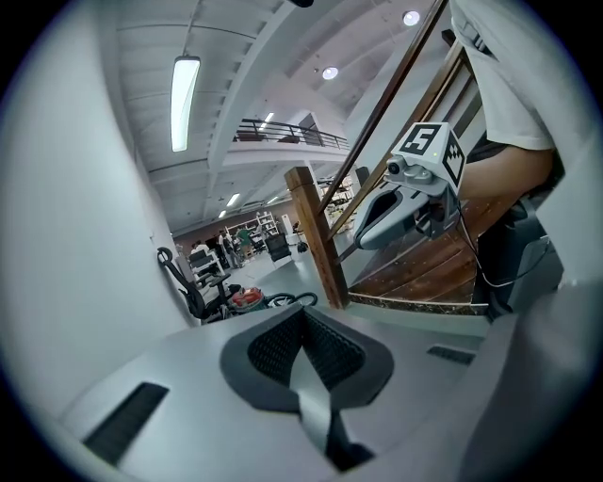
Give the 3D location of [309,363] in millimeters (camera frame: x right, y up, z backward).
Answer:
(54, -901, -819)

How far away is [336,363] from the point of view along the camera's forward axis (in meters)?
0.07

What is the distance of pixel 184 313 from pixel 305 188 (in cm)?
171.3

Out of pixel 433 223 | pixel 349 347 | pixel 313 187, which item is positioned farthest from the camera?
pixel 313 187

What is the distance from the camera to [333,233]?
1088 millimetres

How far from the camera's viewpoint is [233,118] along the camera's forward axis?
4.607ft

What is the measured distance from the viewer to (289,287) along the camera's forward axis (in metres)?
2.15

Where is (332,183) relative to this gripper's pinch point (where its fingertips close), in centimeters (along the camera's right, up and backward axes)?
(19.9, 43.2, -81.7)

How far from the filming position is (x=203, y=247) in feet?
16.20

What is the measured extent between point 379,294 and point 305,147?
14.063ft

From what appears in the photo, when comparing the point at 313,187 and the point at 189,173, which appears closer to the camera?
the point at 313,187

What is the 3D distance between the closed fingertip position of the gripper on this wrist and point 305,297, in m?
1.70

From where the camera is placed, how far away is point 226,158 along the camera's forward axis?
8.156 ft

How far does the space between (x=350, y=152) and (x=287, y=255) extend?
9.980ft

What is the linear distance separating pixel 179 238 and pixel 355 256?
6.47 meters

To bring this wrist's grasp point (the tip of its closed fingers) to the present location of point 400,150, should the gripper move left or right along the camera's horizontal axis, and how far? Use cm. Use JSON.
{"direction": "right", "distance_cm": 13.3}

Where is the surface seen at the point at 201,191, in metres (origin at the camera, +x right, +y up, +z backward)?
(-2.963, 1.374, -3.566)

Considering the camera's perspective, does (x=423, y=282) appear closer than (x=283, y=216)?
Yes

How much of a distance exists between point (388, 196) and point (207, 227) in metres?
6.79

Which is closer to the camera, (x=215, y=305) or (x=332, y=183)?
(x=332, y=183)

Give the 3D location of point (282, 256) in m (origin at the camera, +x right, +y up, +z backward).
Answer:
(-0.492, -0.461, -3.504)

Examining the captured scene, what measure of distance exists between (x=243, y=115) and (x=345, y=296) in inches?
97.48

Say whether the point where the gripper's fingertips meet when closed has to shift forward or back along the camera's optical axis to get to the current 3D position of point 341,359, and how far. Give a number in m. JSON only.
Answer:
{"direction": "back", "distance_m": 0.041}

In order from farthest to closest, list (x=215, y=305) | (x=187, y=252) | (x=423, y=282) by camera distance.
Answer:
(x=187, y=252) > (x=215, y=305) > (x=423, y=282)

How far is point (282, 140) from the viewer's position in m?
3.77

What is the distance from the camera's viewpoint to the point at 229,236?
5.45m

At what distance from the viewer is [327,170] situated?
16.864 feet
